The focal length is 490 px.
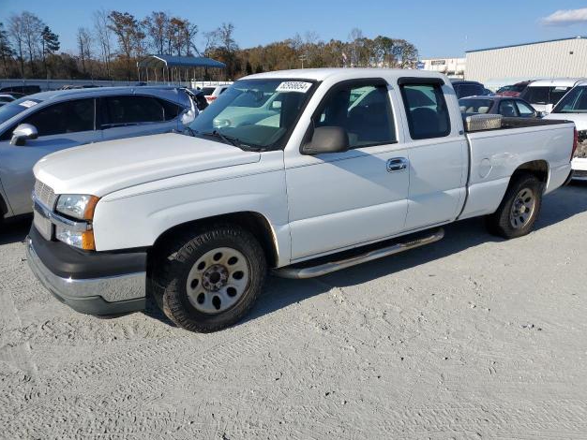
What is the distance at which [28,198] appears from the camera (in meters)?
5.61

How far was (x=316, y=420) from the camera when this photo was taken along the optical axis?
2725 millimetres

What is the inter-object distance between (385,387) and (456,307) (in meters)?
1.33

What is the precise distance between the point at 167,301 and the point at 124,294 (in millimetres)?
314

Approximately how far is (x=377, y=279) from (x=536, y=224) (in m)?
3.08

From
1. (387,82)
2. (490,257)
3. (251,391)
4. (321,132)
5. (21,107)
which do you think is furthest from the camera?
(21,107)

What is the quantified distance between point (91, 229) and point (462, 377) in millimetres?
2511

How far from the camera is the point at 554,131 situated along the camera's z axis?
566cm

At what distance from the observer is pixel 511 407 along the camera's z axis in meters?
2.82

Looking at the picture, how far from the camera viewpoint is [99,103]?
6.37 metres

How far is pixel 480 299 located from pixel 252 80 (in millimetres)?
2841

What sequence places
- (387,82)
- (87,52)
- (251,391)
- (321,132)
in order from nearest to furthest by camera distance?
(251,391) < (321,132) < (387,82) < (87,52)

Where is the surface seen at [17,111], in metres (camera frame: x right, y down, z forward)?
(-3.41, -1.34, 6.06)

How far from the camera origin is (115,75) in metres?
54.4

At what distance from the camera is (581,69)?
4761 cm

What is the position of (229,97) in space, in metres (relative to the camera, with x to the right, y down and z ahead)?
(-0.60, -1.14, 4.58)

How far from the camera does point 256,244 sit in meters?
3.67

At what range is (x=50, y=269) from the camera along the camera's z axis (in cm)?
321

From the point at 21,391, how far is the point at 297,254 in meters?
2.05

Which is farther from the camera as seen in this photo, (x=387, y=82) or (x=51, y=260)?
(x=387, y=82)

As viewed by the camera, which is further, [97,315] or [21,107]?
[21,107]

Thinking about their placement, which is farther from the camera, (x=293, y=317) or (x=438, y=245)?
(x=438, y=245)

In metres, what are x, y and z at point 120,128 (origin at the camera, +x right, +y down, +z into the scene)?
(-2.27, -1.20, 6.44)
